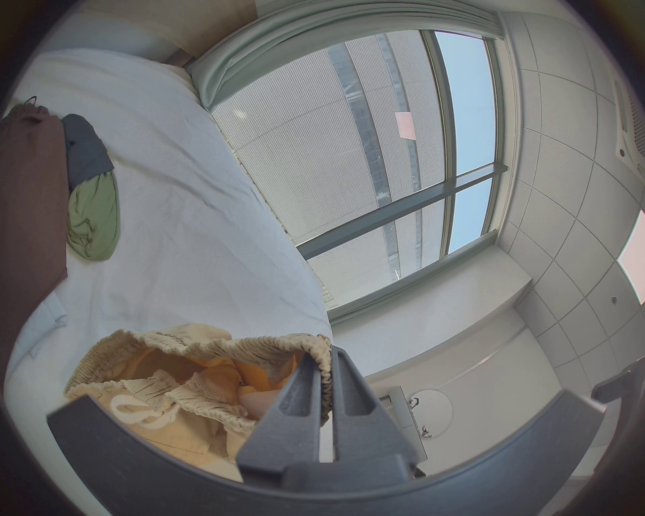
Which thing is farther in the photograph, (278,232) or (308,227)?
(308,227)

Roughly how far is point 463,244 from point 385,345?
1.74 m

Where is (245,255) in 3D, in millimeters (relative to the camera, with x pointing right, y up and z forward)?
(-286, 10, 612)

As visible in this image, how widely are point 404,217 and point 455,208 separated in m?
0.69

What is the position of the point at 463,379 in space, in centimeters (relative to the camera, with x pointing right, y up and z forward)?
(186.7, -161.4, 159.6)

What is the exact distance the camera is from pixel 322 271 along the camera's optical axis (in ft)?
5.76

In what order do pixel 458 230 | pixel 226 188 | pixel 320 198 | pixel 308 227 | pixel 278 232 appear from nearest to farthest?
pixel 226 188
pixel 278 232
pixel 320 198
pixel 308 227
pixel 458 230

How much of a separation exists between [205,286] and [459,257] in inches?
101.20

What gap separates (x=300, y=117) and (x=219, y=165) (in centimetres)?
64.5

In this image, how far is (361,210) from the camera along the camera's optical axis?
151.3 cm

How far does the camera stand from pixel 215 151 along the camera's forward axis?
0.65 meters

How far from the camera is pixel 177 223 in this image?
0.34 metres

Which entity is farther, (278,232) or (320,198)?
(320,198)

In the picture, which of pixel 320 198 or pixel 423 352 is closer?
pixel 320 198

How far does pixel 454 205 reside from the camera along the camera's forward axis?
1528mm

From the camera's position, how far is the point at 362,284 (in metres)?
2.02

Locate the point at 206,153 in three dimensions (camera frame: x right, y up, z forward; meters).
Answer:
(-0.477, 0.430, 0.563)

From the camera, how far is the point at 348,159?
1187 mm

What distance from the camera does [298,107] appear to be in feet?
2.87

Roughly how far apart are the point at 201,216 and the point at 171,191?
0.11 meters

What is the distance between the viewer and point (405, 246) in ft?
5.85

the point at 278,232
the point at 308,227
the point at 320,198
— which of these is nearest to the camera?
the point at 278,232

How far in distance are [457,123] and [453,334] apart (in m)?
2.10
